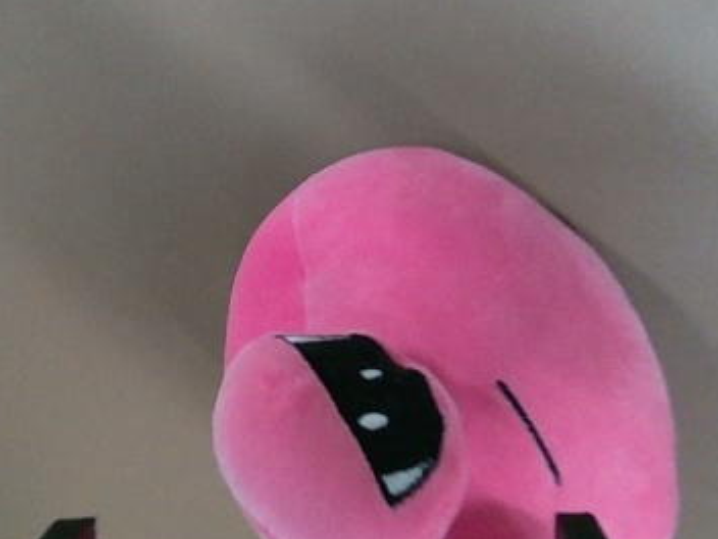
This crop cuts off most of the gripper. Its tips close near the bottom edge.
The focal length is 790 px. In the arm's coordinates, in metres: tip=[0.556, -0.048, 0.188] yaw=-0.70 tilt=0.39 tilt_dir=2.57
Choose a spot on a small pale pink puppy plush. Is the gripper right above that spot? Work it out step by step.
Small pale pink puppy plush: pixel (443, 382)
Spot straight below the gripper: (383, 464)
Gap right in the picture ≈ 0.002 m
Gap up in the picture ≈ 0.007 m
Picture right, in the arm's axes = (cos(yaw), sin(yaw)) = (cos(-0.70), sin(-0.70)) = (0.765, -0.644)
Picture up, in the arm's axes = (-sin(yaw), cos(yaw)) = (0.644, 0.765)
Move = gap right · picture right + gap up · picture up = 0.002 · (0.765, -0.644) + 0.007 · (0.644, 0.765) = (0.006, 0.004) m
New position = tip + move = (0.556, -0.048) + (0.006, 0.004) = (0.562, -0.044) m
Length of the move = √(0.006² + 0.004²) = 0.007 m
Lined up (within 0.02 m)? 0.007 < 0.02, so yes
